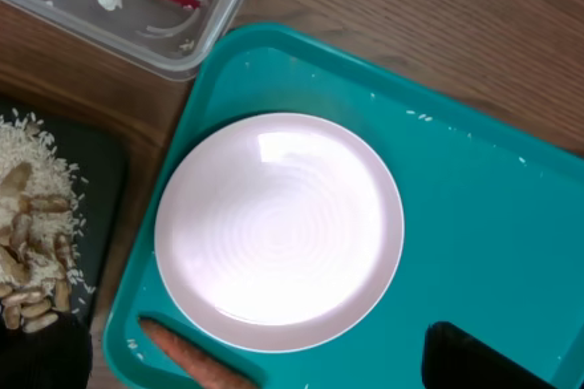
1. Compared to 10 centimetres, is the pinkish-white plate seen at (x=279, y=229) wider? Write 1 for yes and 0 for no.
1
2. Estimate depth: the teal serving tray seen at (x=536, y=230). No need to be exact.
36 centimetres.
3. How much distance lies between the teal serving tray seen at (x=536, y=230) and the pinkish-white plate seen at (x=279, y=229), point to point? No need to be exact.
22 centimetres.
